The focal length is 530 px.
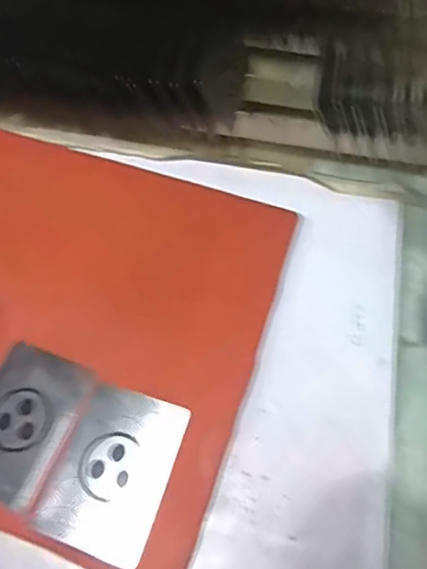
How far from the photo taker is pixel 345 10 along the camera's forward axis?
0.379 metres

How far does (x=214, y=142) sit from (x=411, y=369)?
0.752ft

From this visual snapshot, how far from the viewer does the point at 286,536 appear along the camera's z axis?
12.85 inches

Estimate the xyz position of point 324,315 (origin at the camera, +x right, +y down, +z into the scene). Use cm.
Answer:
(7.9, 2.1, 38.0)

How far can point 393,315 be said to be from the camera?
1.247 ft

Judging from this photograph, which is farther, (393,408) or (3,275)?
(3,275)

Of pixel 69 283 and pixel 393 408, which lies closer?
pixel 393 408

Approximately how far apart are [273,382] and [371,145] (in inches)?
7.69

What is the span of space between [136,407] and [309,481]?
116 millimetres

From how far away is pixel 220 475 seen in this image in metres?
0.340

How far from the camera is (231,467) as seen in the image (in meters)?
0.342

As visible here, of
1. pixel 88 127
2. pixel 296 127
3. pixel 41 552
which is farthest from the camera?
pixel 88 127

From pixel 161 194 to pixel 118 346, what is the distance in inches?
4.88

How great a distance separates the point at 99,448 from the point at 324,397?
0.477 feet

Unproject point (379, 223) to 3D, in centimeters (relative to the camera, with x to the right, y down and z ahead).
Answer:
(12.9, -4.8, 40.6)

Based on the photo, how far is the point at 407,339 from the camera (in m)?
0.376

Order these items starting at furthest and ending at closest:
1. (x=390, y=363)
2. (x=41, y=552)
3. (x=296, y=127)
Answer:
(x=296, y=127) > (x=390, y=363) > (x=41, y=552)

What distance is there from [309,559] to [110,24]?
0.392 m

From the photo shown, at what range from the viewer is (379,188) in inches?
16.63

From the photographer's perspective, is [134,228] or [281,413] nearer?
[281,413]

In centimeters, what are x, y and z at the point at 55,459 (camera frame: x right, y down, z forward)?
(-9.4, 10.4, 34.1)

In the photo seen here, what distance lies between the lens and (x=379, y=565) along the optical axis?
1.036 feet

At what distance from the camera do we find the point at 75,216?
421 millimetres
